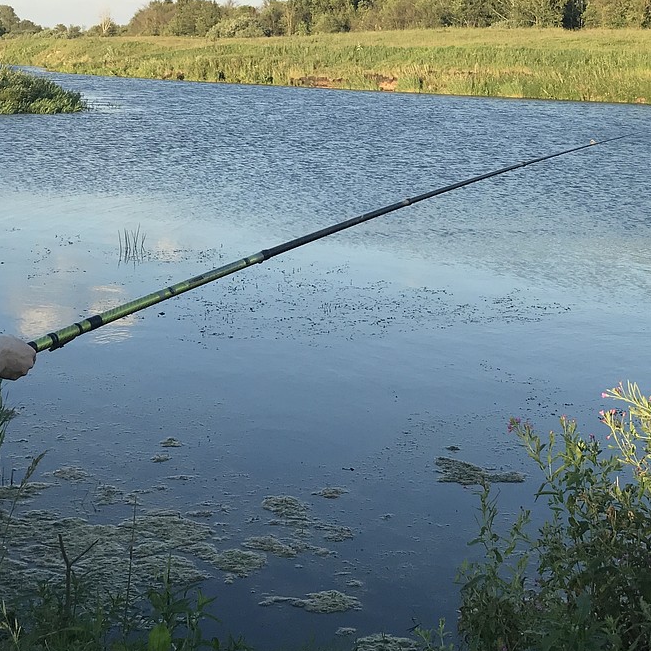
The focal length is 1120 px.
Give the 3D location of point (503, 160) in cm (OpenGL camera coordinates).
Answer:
(265, 246, -1655)

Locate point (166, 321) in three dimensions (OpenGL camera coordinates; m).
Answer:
(-1.03, 0.03, -7.31)

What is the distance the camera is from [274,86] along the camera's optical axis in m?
38.4

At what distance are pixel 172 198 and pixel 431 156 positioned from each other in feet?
19.0

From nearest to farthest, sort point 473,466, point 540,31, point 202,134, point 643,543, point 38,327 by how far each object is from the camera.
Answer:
point 643,543 < point 473,466 < point 38,327 < point 202,134 < point 540,31

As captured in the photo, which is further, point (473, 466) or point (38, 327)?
point (38, 327)

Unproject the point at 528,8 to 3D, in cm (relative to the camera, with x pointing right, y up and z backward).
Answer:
(1169, 1824, -6346)

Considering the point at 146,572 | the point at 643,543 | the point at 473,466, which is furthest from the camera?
the point at 473,466

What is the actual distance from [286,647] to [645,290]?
5857 mm

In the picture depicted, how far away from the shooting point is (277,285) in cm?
842

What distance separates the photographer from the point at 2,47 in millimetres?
62486

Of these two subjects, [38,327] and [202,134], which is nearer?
[38,327]

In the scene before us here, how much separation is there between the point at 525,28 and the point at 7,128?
41130 millimetres

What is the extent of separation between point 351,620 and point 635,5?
6094cm

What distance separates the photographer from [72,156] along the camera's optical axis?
16208mm

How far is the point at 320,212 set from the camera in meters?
11.8

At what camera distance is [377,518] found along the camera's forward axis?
177 inches

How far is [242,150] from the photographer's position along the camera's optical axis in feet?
58.5

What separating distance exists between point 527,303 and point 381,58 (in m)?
33.9

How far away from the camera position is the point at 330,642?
11.9 feet

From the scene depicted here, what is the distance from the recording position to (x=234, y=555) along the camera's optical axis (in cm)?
415

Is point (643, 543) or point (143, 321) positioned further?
point (143, 321)

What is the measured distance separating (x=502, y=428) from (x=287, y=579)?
1843mm
